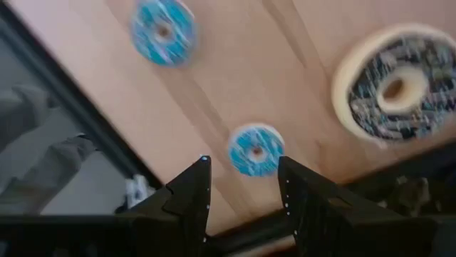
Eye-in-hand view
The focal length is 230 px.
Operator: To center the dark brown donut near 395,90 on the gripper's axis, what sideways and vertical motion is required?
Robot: right 10.5 centimetres; up 2.5 centimetres
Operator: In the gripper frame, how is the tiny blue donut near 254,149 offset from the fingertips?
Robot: right 1.3 centimetres; down 2.9 centimetres; forward 7.9 centimetres
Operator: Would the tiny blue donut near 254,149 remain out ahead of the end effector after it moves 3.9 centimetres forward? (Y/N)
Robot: Y
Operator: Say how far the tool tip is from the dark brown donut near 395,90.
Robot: ~12.4 centimetres
